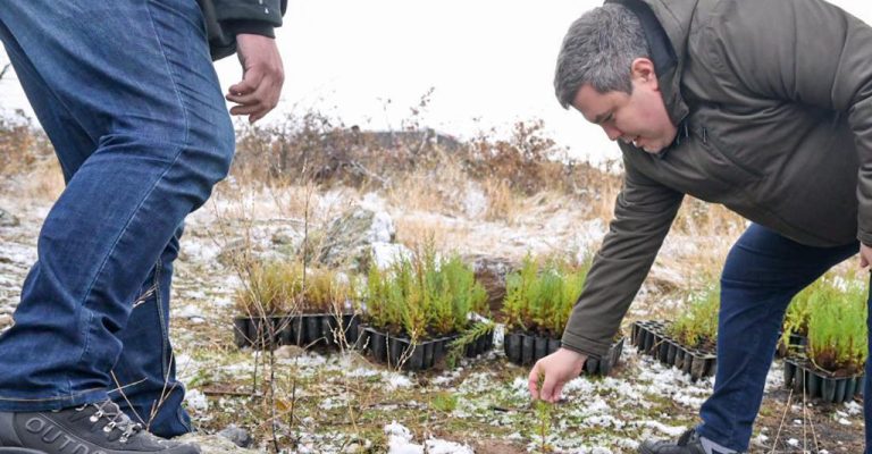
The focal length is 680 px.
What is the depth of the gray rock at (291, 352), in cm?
336.7
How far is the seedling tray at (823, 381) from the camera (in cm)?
306.8
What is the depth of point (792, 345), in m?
3.631
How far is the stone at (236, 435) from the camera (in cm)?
209.4
